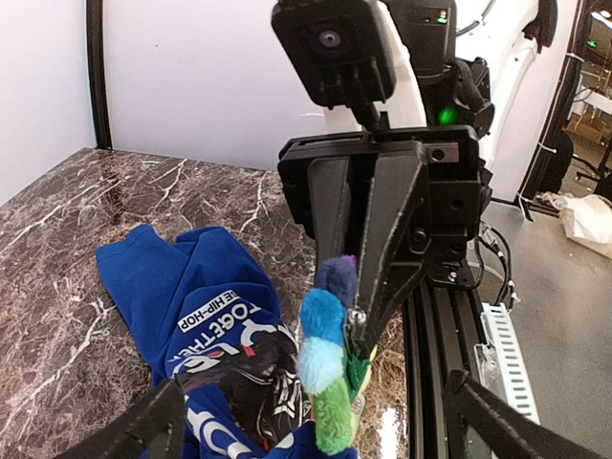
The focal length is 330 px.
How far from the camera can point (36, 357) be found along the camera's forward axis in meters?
0.248

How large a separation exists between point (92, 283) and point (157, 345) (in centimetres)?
14.9

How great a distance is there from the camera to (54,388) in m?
0.229

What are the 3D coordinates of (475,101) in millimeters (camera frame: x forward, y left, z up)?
(213, -133, 96)

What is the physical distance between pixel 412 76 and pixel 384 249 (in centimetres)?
8.3

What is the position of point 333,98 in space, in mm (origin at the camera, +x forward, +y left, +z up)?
(124, -13, 51)

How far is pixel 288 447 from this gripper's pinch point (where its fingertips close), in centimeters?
4.0

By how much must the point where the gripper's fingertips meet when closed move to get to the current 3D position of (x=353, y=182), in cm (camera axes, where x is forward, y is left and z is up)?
(5.1, -2.1, 7.4)

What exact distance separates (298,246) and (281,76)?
13.34 inches

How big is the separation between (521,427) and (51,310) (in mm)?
426

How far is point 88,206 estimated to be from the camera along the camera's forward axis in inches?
18.57

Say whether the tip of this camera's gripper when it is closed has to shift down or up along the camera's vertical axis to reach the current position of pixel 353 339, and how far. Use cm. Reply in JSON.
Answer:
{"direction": "up", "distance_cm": 1.9}

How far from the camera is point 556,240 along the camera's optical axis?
53.3 centimetres

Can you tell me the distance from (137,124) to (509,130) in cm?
82.2

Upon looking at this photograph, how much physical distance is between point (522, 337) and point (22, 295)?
64.0cm

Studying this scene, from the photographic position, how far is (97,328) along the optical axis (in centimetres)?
29.7

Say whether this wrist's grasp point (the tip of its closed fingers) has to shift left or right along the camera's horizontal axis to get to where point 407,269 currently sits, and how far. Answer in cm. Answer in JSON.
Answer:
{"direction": "right", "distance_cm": 4.7}

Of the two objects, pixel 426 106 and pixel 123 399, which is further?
pixel 123 399

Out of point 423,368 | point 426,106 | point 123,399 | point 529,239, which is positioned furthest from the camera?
point 529,239

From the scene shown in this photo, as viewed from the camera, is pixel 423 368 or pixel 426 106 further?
pixel 423 368

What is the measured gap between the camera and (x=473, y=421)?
67mm

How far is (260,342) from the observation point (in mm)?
245

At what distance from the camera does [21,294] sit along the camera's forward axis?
30.5 centimetres

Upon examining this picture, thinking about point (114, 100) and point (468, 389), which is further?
point (114, 100)

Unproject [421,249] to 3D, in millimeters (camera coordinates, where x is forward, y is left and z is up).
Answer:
(149, -57, -10)

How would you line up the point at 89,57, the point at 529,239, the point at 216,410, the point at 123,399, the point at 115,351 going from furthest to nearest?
the point at 89,57, the point at 529,239, the point at 115,351, the point at 123,399, the point at 216,410

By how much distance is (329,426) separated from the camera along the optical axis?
8.4 centimetres
